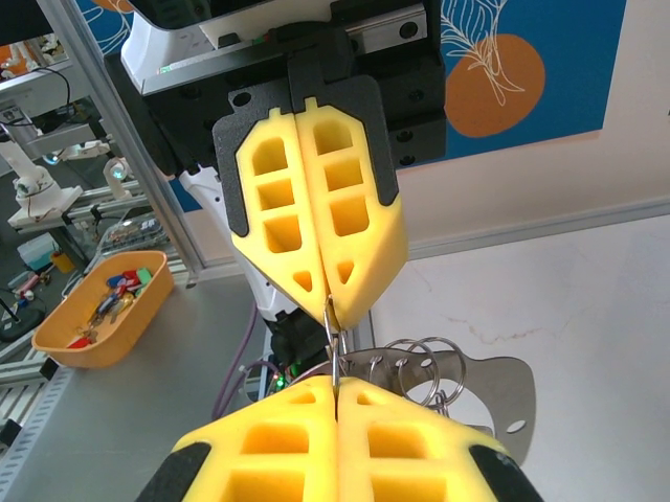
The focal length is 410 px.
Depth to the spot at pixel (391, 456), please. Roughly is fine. 72 mm
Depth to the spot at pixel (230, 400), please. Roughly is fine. 582 mm
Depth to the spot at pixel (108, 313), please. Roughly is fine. 776 mm
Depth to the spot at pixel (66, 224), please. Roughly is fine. 1167 mm
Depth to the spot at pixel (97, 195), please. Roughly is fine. 1214 mm
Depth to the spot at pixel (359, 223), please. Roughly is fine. 122 mm
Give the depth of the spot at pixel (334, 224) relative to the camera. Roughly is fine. 119 mm
